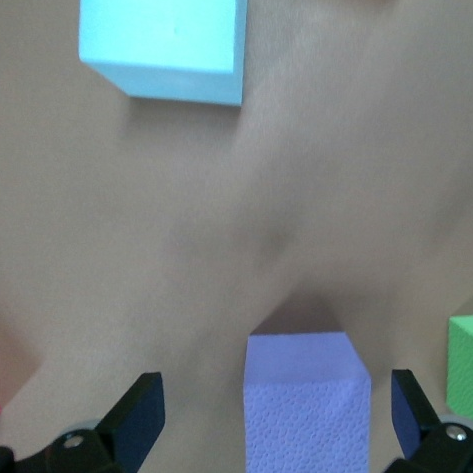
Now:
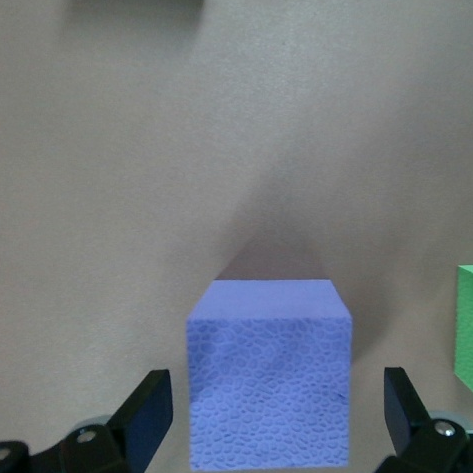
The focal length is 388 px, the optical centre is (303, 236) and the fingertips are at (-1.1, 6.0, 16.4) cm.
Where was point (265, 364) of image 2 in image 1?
[304, 417]
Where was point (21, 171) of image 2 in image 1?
[84, 248]
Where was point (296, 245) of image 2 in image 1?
[316, 305]
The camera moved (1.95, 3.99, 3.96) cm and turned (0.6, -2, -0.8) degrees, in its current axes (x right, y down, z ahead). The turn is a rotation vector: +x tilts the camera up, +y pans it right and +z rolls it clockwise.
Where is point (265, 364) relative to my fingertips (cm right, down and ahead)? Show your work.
Same point in image 1: (304, 417)
Lens distortion: small
With the camera's turn undone = (304, 417) rotated by (-0.6, 2, 0.8) degrees = (315, 422)
Shift in y = 422 - 364 = 58 px
Pixels from centre = 422 - 236 = 186 px
Depth = (focal length * move down - pixels from centre * move ahead) / shift = (388 * 3.99 - 186 * 3.96) / 58 = (1548.12 - 736.56) / 58 = 811.56 / 58 = 14.0 cm
Right of the camera = (x - centre x) * depth / focal length = (265 - 303) * 14.0 / 388 = -1.4 cm
Down from the camera = (y - centre y) * depth / focal length = (364 - 236) * 14.0 / 388 = 4.6 cm
Offset = (right, down, depth) - fingertips = (-1.4, 4.6, 14.0) - (-1.1, 6.0, 16.4) = (-0.3, -1.4, -2.4) cm
Between the fingers? maybe
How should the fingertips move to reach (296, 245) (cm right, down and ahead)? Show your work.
Same point in image 1: (316, 305)
Lens distortion: small
With the camera's turn undone = (316, 305) rotated by (-0.6, 2, 0.8) degrees = (329, 310)
Shift in y = 310 - 245 = 65 px
Pixels from centre = 310 - 236 = 74 px
Depth = (focal length * move down - pixels from centre * move ahead) / shift = (388 * 3.99 - 74 * 3.96) / 65 = (1548.12 - 293.04) / 65 = 1255.08 / 65 = 19.3 cm
Right of the camera = (x - centre x) * depth / focal length = (296 - 303) * 19.3 / 388 = -0.3 cm
Down from the camera = (y - centre y) * depth / focal length = (245 - 236) * 19.3 / 388 = 0.4 cm
Offset = (right, down, depth) - fingertips = (-0.3, 0.4, 19.3) - (-1.1, 6.0, 16.4) = (0.8, -5.6, 2.9) cm
Between the fingers? no
